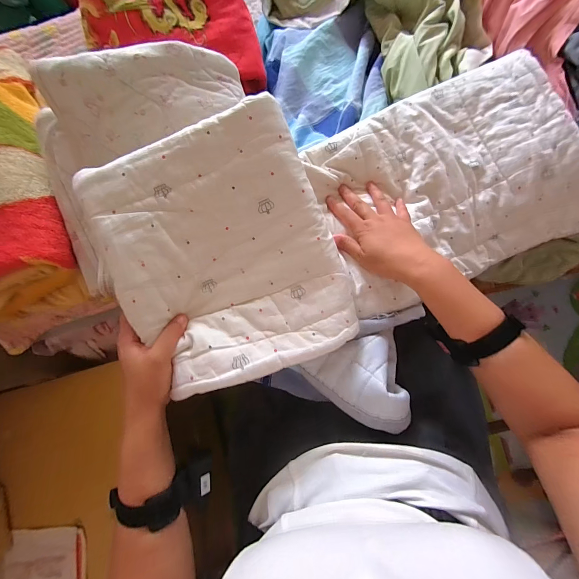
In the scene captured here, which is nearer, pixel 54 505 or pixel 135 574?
pixel 135 574

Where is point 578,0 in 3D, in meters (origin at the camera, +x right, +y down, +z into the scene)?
(0.445, -0.446, 0.472)

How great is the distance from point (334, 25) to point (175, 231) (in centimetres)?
57.4

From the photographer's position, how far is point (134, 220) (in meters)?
0.33

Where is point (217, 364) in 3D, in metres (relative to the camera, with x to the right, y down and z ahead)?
(-0.079, 0.083, 0.338)

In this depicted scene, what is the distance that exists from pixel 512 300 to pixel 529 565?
3.493 feet

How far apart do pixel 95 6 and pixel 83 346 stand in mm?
648

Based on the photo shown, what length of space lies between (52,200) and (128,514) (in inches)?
17.05

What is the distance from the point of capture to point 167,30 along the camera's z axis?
51.4 cm

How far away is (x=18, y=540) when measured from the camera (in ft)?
2.18

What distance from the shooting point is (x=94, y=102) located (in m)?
0.38

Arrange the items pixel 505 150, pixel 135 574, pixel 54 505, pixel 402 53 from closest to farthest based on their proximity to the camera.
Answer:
pixel 135 574
pixel 505 150
pixel 402 53
pixel 54 505

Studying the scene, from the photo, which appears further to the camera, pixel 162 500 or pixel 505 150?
pixel 505 150

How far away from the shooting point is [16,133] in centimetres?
46.0

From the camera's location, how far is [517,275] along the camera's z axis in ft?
1.97

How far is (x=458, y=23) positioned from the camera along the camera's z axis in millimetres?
521

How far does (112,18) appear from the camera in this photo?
0.50m

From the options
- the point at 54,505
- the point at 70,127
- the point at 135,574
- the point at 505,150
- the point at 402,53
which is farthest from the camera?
the point at 54,505

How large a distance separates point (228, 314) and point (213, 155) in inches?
6.99

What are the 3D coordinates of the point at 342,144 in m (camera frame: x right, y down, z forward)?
(0.080, -0.217, 0.457)

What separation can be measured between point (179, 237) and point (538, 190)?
0.52m

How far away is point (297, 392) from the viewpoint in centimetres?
47.4
